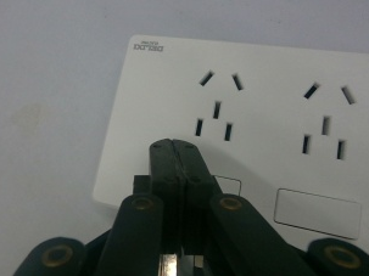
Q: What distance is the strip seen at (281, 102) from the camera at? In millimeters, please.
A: 114
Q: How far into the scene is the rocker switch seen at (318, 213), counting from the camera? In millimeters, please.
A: 104
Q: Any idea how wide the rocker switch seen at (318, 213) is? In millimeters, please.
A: 13
